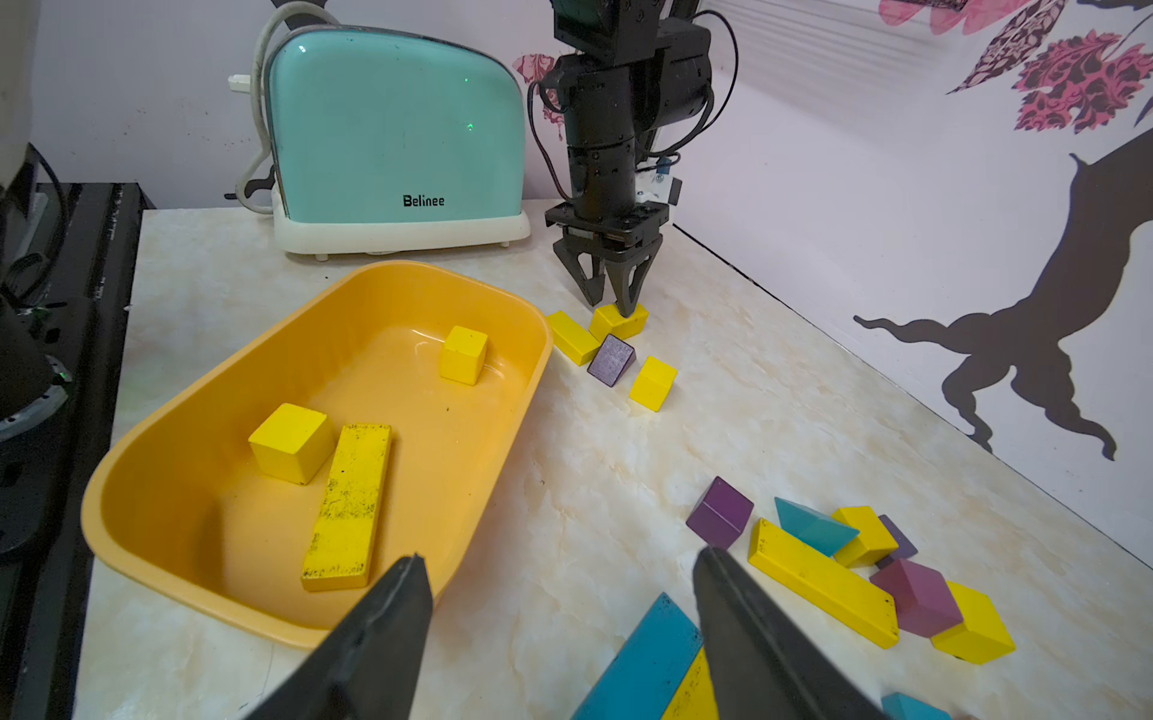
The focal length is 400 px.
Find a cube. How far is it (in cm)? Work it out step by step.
Position in the image: (463, 355)
Edge pixels: (441, 349), (484, 361)
Span in the image = √((484 - 441)² + (361 - 349)²) = 45 px
Actual span ≈ 3.4 cm
Distance from the camera = focal length × actual span / span in the image = 400 × 3.4 / 45 = 30.2 cm
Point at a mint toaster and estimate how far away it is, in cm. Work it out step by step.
Position in the image: (400, 130)
Edge pixels: (259, 135), (523, 114)
Span in the image = √((523 - 259)² + (135 - 114)²) = 265 px
Actual span ≈ 24.9 cm
Distance from the camera = focal length × actual span / span in the image = 400 × 24.9 / 265 = 37.6 cm
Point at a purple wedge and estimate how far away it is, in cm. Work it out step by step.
Position in the image: (611, 361)
Edge pixels: (600, 381), (624, 342)
Span in the image = √((624 - 600)² + (381 - 342)²) = 46 px
Actual span ≈ 4.1 cm
Distance from the camera = focal length × actual span / span in the image = 400 × 4.1 / 46 = 35.7 cm
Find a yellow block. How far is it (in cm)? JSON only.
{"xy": [620, 322], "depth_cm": 40.6}
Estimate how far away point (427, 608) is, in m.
0.090
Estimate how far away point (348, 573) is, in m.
0.205
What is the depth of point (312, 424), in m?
0.244
